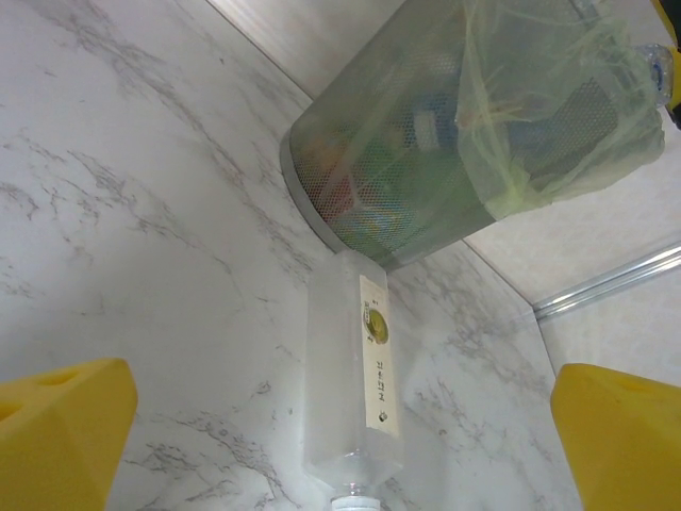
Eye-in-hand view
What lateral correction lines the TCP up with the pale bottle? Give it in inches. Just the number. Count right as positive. +0.3
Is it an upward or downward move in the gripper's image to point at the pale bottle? down
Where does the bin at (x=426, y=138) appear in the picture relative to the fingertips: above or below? above
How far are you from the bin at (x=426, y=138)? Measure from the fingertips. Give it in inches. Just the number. 11.3
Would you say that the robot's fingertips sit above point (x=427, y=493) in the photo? yes
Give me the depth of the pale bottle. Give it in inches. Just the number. 11.1
